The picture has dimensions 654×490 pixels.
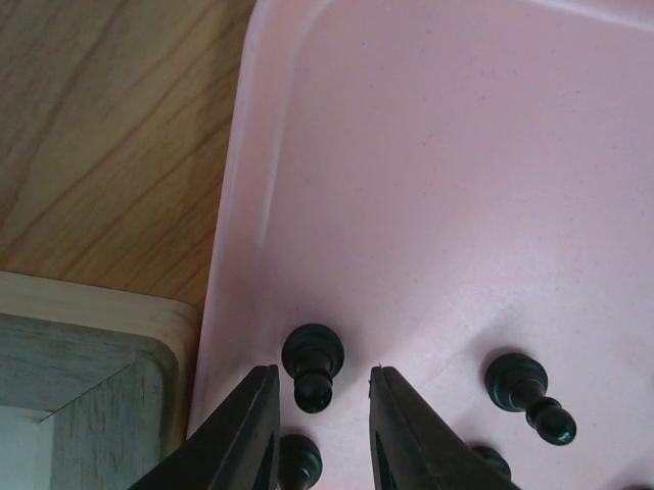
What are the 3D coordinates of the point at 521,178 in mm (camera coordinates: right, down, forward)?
(48, -17, 97)

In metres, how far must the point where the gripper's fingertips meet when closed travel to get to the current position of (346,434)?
0.023

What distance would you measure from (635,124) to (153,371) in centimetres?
12.4

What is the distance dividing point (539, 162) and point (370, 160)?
4.1 centimetres

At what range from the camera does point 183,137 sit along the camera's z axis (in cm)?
9.5

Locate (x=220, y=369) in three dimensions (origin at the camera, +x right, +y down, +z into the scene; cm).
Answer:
(-2.5, 3.0, 9.8)

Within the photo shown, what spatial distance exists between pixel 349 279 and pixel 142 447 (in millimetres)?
59

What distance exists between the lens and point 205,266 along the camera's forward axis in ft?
0.334

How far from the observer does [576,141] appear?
0.096 metres

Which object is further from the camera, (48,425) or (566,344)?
(566,344)

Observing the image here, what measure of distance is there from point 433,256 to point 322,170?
1.38 inches

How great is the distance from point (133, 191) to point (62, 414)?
2.03 inches

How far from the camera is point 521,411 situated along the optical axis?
0.102m

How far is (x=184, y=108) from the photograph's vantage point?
0.094 m

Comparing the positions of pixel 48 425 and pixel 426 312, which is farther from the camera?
pixel 426 312

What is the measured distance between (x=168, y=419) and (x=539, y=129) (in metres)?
0.108

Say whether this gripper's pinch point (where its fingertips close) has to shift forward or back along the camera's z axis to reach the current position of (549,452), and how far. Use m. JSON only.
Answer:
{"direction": "forward", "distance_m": 0.018}

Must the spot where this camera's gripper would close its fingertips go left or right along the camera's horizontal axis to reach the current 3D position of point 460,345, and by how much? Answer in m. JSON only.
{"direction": "right", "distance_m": 0.036}

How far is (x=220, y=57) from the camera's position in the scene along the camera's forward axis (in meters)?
0.092

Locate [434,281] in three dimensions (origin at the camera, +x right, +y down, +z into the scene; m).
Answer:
(0.028, 0.009, 0.102)

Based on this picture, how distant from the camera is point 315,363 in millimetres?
93

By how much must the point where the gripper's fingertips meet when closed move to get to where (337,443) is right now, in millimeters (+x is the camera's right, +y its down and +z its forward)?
(3, 20, 15)

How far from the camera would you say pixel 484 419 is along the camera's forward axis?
110 millimetres

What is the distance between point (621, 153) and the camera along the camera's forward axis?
9.7cm
